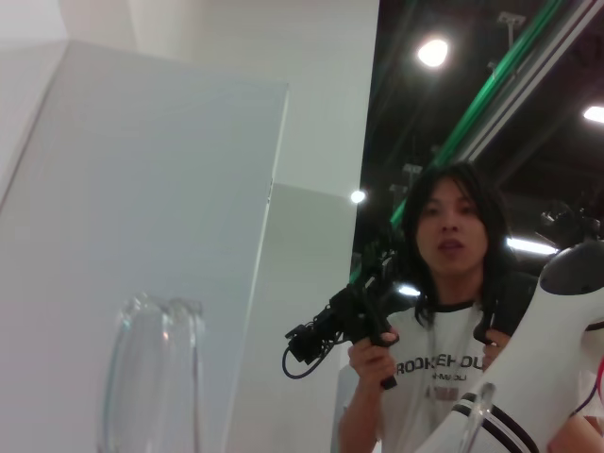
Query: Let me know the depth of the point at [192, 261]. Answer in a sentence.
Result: Seen from the camera, the point at [192, 261] lies at a depth of 85.3 cm.
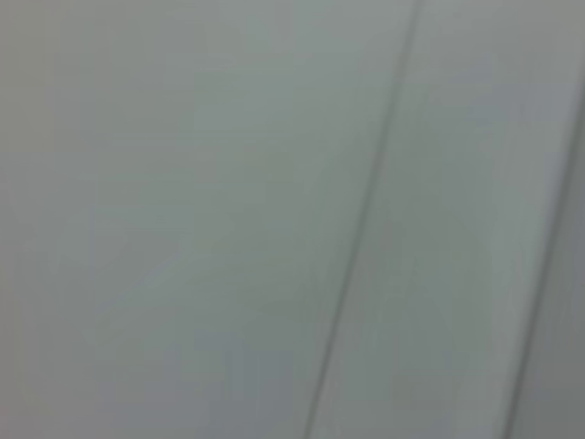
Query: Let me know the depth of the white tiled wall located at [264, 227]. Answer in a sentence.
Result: Seen from the camera, the white tiled wall located at [264, 227] lies at a depth of 63.8 cm.
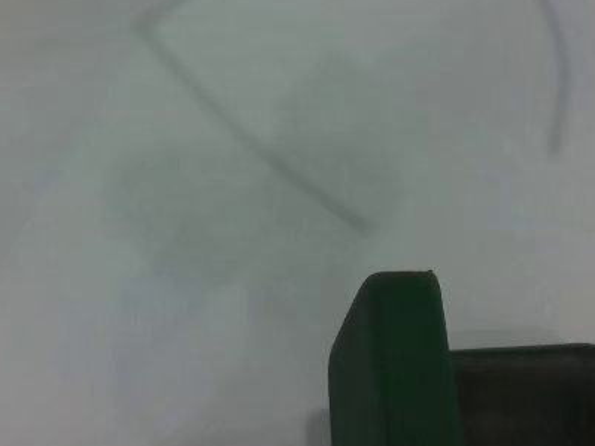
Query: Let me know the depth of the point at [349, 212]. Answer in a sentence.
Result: Seen from the camera, the point at [349, 212] lies at a depth of 33.4 cm.
